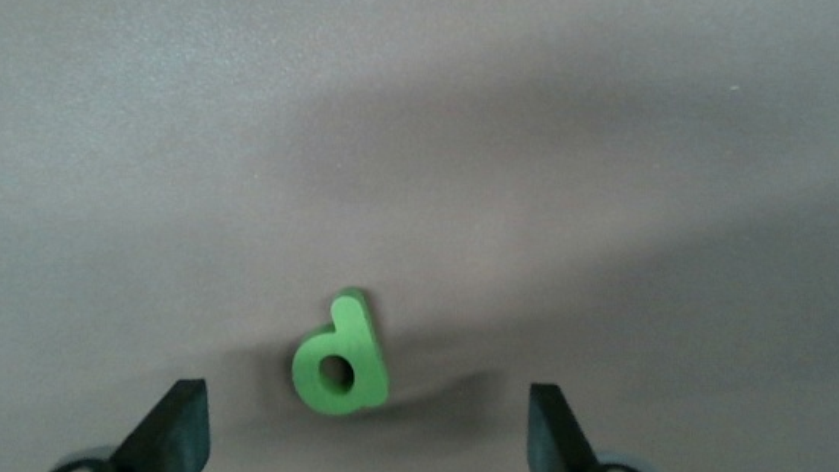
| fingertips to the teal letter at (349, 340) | 2.1cm |
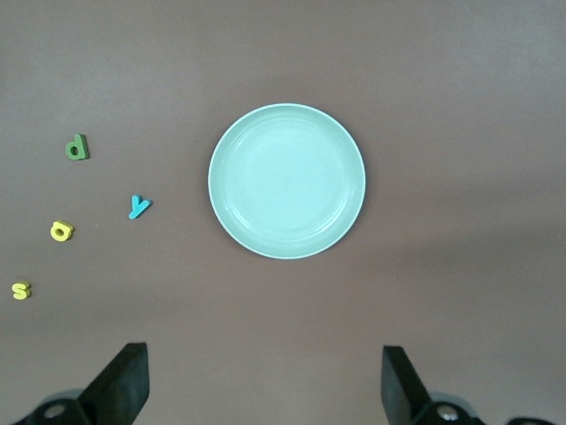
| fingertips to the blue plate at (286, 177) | 37.4cm |
